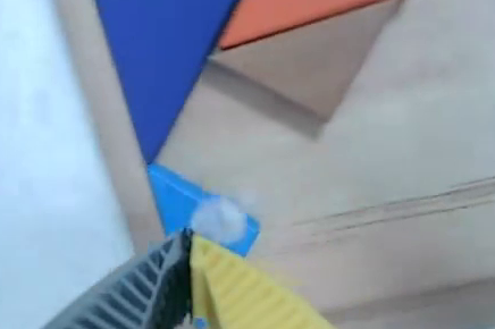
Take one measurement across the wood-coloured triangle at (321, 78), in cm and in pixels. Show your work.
Physical size: about 2.3 cm
Edges: (305, 25), (333, 114)
Apparent size = sqrt((333 - 305)^2 + (114 - 25)^2) = 93 px
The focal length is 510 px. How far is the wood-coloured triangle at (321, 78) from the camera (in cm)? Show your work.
Depth = focal length * physical size / apparent size = 510 * 2.3 / 93 = 12.6 cm
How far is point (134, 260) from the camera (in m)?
0.113
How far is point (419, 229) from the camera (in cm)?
13.6
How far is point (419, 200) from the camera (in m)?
0.135
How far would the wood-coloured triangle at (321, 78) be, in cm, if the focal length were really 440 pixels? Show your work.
Depth = focal length * physical size / apparent size = 440 * 2.3 / 93 = 10.9 cm
